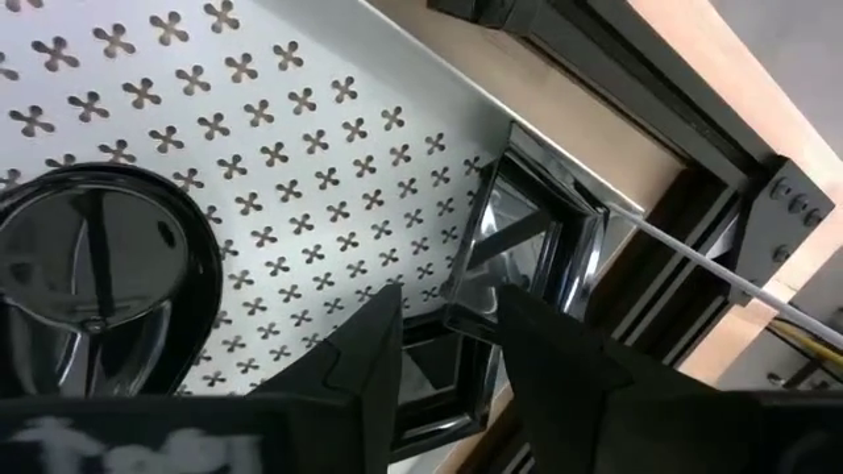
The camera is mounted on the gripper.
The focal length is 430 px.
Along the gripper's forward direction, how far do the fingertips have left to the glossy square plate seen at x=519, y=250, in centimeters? 4.5
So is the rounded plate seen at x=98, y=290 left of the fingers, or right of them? left
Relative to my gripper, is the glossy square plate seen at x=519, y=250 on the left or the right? right
